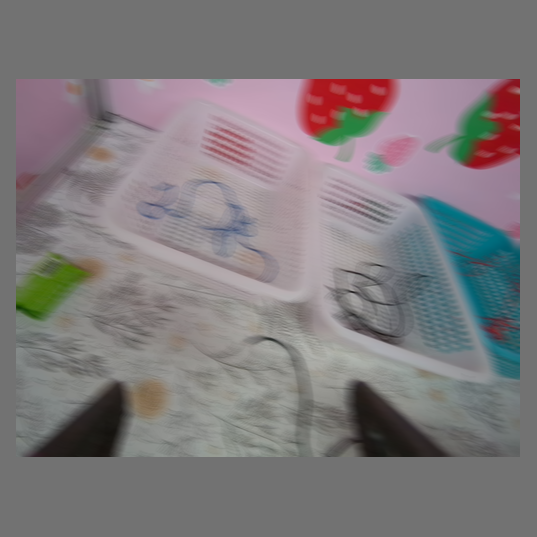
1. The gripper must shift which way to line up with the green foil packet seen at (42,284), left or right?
left
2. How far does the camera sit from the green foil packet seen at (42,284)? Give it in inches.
11.0 inches
